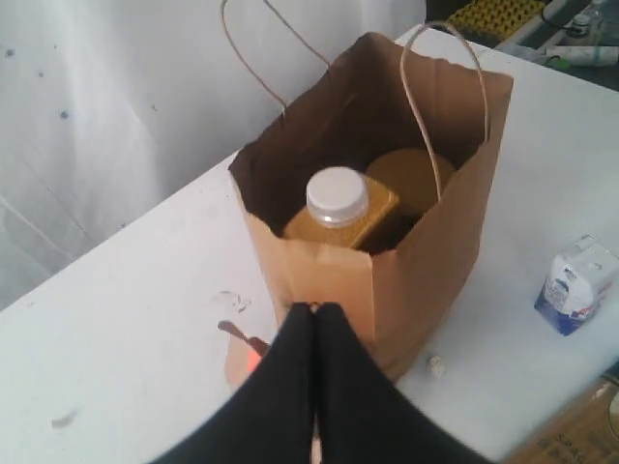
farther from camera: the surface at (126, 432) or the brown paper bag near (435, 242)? The surface at (126, 432)
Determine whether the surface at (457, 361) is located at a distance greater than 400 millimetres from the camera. Yes
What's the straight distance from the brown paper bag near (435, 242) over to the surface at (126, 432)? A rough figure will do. 395 millimetres
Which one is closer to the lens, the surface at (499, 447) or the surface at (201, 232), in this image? The surface at (499, 447)
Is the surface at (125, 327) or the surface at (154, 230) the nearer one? The surface at (125, 327)
